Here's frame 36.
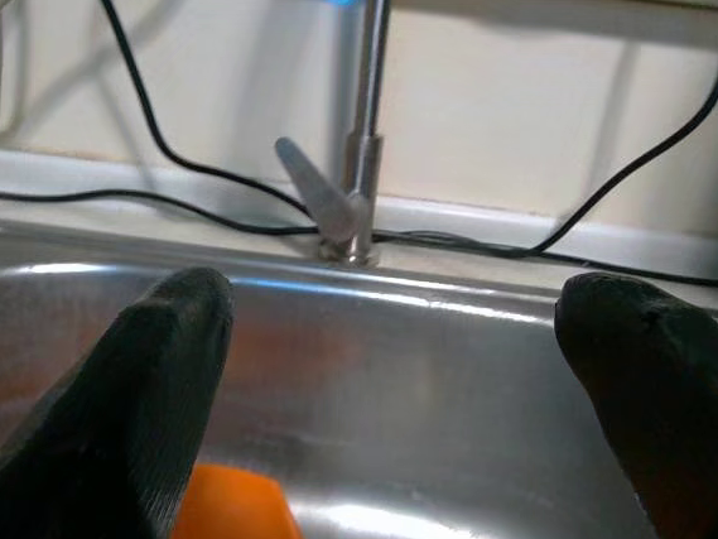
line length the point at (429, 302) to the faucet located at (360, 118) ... 0.130 metres
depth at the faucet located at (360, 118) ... 0.333 metres
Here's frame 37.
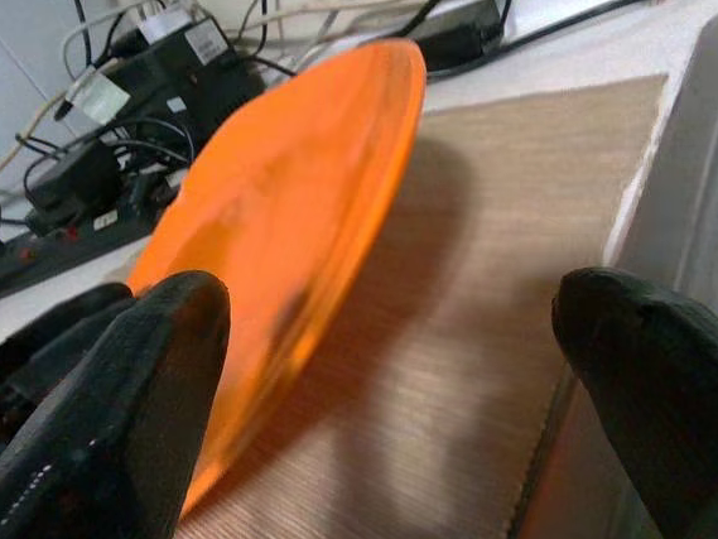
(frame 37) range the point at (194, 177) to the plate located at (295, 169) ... 0.091 metres
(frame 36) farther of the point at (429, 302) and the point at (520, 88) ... the point at (520, 88)
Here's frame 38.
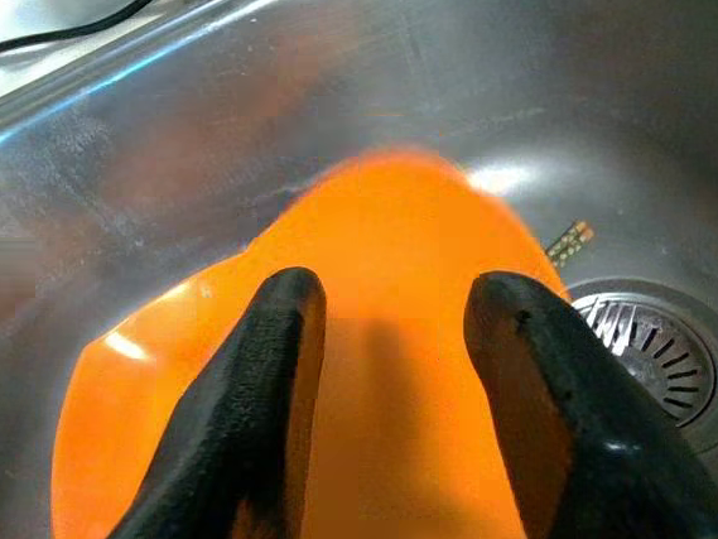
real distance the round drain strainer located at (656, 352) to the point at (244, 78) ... 0.277 metres
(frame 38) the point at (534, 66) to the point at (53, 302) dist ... 0.336 metres
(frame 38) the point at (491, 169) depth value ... 0.356 metres
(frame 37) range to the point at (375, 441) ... 0.154 metres
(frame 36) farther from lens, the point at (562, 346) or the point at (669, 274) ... the point at (669, 274)
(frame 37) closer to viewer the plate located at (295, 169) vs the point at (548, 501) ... the point at (548, 501)
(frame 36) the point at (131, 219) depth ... 0.398 metres
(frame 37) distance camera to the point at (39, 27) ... 0.583 metres
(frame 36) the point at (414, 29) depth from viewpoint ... 0.370 metres
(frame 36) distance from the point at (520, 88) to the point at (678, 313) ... 0.349 metres
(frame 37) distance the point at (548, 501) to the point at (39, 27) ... 0.714 metres
